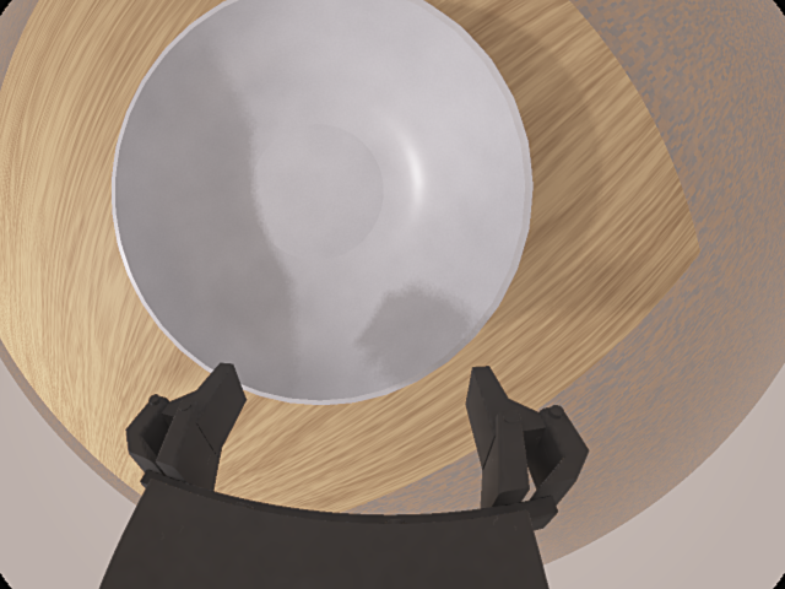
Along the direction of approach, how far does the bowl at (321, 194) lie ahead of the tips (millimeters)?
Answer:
68 mm
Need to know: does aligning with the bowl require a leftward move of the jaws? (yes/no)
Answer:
Yes
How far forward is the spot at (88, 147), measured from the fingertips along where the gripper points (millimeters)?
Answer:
74 mm
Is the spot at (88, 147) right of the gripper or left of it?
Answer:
Left
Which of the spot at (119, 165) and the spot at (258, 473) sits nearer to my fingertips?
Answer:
The spot at (119, 165)
